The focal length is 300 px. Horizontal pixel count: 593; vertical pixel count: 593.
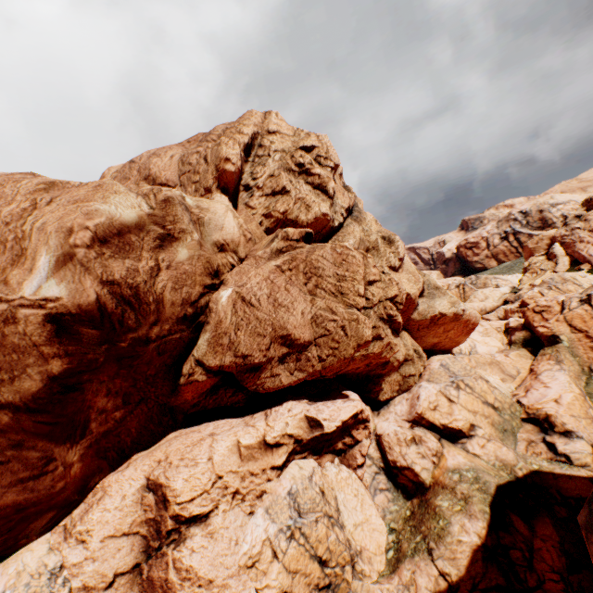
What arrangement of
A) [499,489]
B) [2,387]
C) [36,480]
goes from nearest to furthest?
1. [2,387]
2. [36,480]
3. [499,489]

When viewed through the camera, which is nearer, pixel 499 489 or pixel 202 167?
pixel 499 489

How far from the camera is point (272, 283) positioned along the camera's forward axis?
17.3 m

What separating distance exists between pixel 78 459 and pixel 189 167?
63.5 ft

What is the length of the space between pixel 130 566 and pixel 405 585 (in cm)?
1316

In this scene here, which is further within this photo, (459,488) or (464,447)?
(464,447)

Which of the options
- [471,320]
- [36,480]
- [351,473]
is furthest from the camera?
[471,320]

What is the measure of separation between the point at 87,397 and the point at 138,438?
5.60 m

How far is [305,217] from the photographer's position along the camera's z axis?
22078 mm

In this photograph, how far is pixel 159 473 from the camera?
13922mm

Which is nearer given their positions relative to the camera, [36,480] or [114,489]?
[36,480]

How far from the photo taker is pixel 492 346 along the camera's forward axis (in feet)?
97.8

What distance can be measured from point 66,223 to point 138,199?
3.90m

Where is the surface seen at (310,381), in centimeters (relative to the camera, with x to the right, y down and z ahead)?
(105, 617, 2158)

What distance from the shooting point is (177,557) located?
39.6 ft

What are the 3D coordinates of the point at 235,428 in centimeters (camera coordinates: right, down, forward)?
(-336, 731, 1641)

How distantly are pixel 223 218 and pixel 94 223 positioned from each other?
837cm

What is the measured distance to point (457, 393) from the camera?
68.5 ft

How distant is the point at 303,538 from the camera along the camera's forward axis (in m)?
14.3

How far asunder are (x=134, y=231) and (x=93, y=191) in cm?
223

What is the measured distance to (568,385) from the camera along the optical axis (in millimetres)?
21672

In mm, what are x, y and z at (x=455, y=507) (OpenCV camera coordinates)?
(8642, 11464, 16125)

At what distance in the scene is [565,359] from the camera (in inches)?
953
